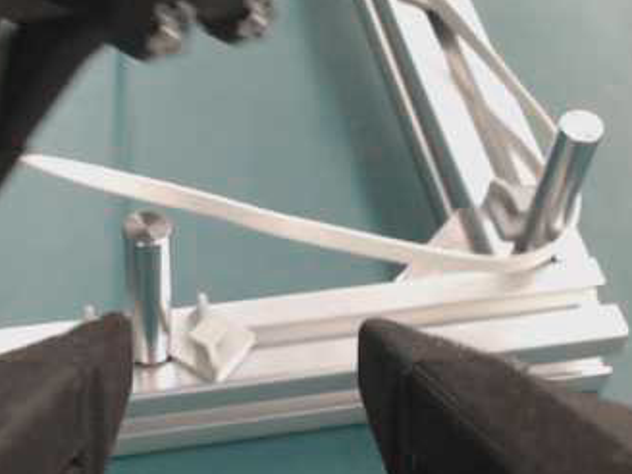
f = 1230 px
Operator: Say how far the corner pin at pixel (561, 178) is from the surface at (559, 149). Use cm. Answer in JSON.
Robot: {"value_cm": 1.0}
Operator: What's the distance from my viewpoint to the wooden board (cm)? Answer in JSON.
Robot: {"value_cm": null}
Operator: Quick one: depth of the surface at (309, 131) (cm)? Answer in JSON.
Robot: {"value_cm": 45.4}
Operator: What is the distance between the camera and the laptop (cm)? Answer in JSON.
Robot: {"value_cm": null}
